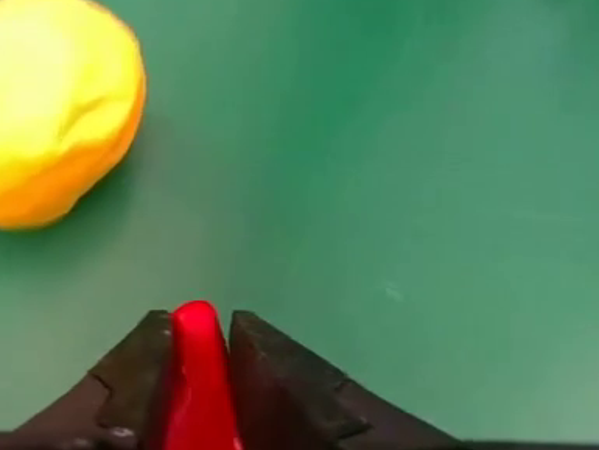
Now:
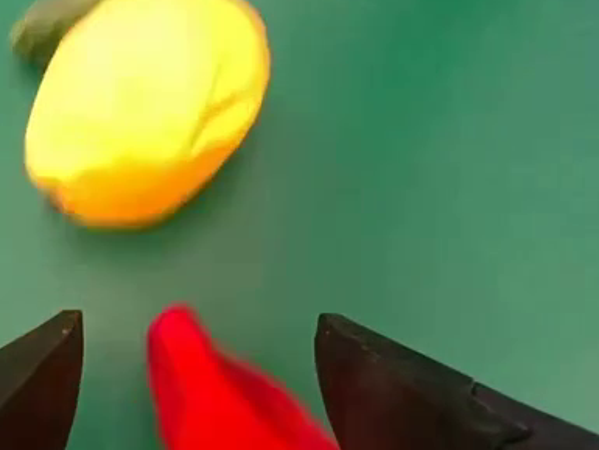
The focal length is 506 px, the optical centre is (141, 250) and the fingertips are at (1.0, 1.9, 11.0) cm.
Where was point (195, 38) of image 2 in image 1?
[64, 43]
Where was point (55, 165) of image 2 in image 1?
out of view
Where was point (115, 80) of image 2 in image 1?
out of view
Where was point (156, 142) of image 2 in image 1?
[25, 138]
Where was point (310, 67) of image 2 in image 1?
[196, 91]
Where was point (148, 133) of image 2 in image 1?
[18, 129]
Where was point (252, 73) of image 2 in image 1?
[122, 78]
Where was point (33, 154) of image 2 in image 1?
out of view
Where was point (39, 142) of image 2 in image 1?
out of view
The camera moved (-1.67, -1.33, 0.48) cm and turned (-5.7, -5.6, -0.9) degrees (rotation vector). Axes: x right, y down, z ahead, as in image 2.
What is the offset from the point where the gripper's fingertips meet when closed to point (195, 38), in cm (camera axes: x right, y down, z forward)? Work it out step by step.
Match in image 1: (64, 43)
Lens distortion: small
Corrected for the turn = (64, 43) rotated by (5.7, 5.6, 0.9) degrees = (115, -17)
Disparity in x = 115 - 195 = -80 px
Pixels from centre = 115 - 141 = -26 px
Depth = (focal length * move right - pixels from centre * move ahead) / disparity = (506 * (-1.67) - (-26) * 0.48) / (-80) = (-845.02 - (-12.48)) / (-80) = -832.54 / (-80) = 10.4 cm
Right of the camera = (x - centre x) * depth / focal length = (195 - 141) * 10.4 / 506 = 1.1 cm
Down from the camera = (y - centre y) * depth / focal length = (38 - 250) * 10.4 / 506 = -4.4 cm
From the fingertips = (right, down, depth) - fingertips = (1.1, -4.4, 10.4) - (1.0, 1.9, 11.0) = (0.1, -6.3, -0.6) cm
Between the fingers? no
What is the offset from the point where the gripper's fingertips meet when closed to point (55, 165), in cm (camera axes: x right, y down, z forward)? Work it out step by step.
Match in image 1: out of view, so can't triangulate
Depth ≈ 10.5 cm
Right of the camera = (x - centre x) * depth / focal length = (55 - 141) * 10.5 / 506 = -1.8 cm
Down from the camera = (y - centre y) * depth / focal length = (165 - 250) * 10.5 / 506 = -1.8 cm
From the fingertips = (right, down, depth) - fingertips = (-1.8, -1.8, 10.5) - (1.0, 1.9, 11.0) = (-2.8, -3.7, -0.5) cm
Between the fingers? no
